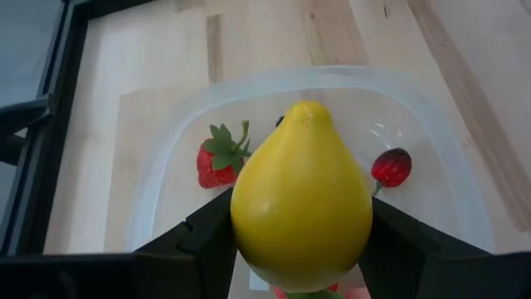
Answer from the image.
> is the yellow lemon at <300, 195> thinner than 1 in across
no
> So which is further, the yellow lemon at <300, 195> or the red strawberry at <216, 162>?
the red strawberry
